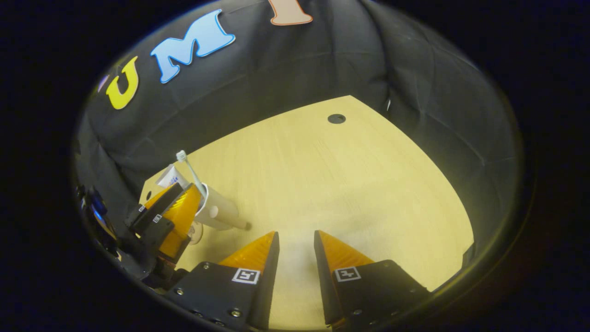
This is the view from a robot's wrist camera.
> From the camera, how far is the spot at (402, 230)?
7.6 inches
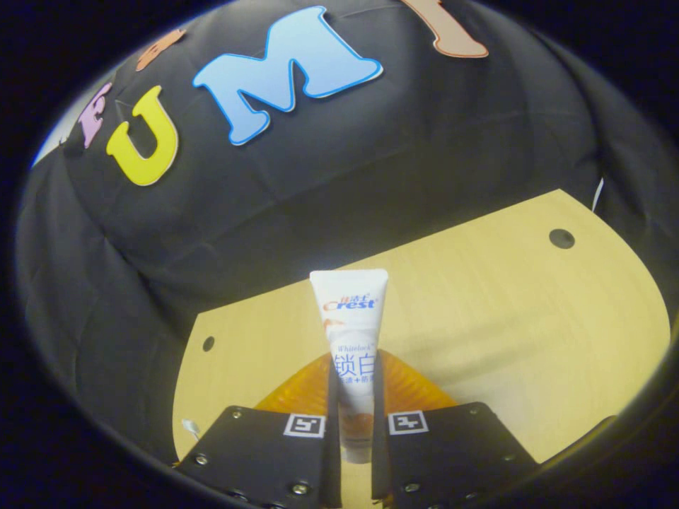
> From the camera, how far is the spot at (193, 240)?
22.3 inches
